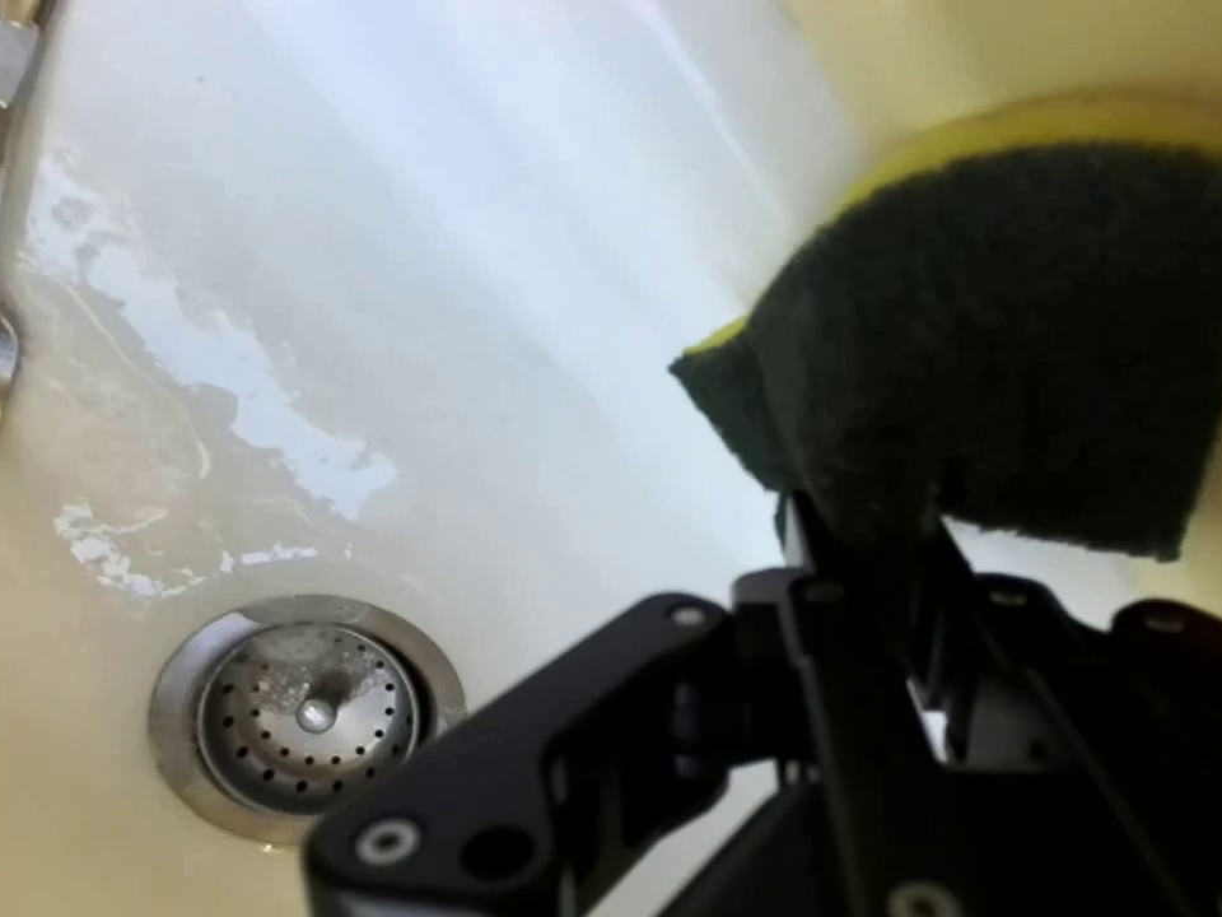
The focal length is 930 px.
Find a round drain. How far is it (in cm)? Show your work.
Pixel: (304, 692)
Endpoints: (176, 790), (402, 619)
Size in the image = sqrt((402 - 176)^2 + (790 - 619)^2) = 283 px
Real size: about 11.0 cm
Distance = focal length * real size / size in the image = 930 * 11.0 / 283 = 36.1 cm
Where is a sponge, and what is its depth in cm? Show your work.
Pixel: (978, 361)
Endpoints: (903, 539), (1035, 101)
Size in the image = sqrt((1035 - 903)^2 + (539 - 101)^2) = 457 px
Real size: about 6.7 cm
Distance = focal length * real size / size in the image = 930 * 6.7 / 457 = 13.6 cm
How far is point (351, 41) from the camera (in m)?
0.27
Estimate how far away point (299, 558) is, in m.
0.33
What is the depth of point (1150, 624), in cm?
11.9
